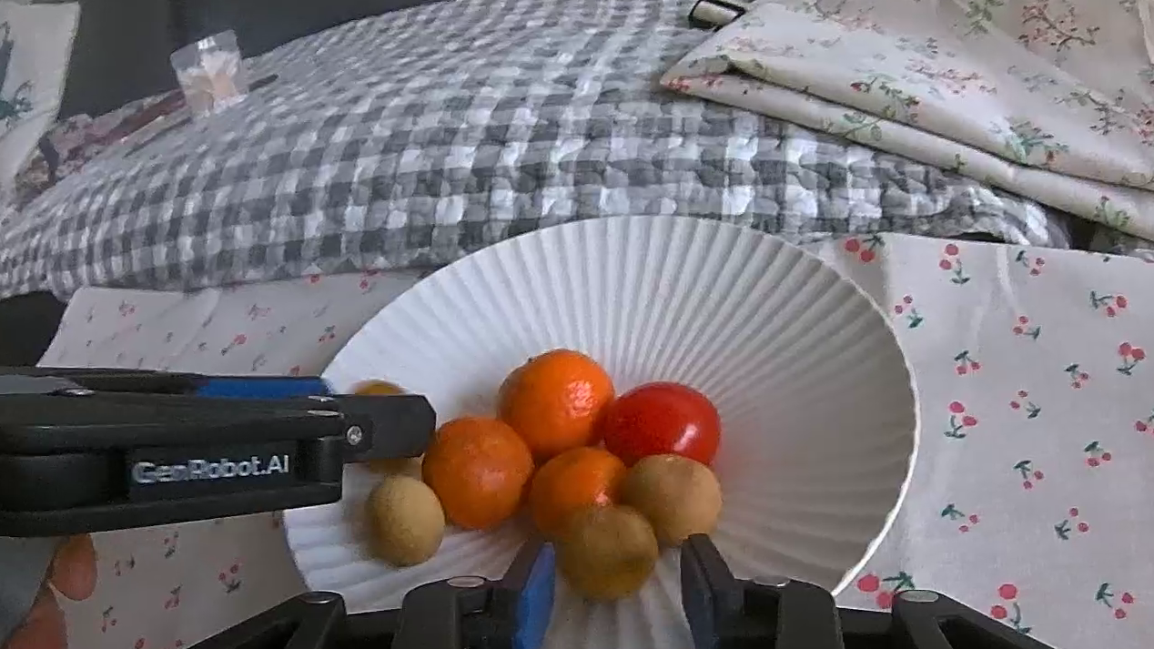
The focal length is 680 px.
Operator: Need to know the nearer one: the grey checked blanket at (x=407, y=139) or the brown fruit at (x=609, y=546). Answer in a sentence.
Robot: The nearer one is the brown fruit.
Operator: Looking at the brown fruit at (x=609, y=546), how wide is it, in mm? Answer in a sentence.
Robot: I'd put it at 27 millimeters.
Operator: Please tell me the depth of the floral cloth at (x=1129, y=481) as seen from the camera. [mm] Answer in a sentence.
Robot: I'd estimate 191 millimeters.
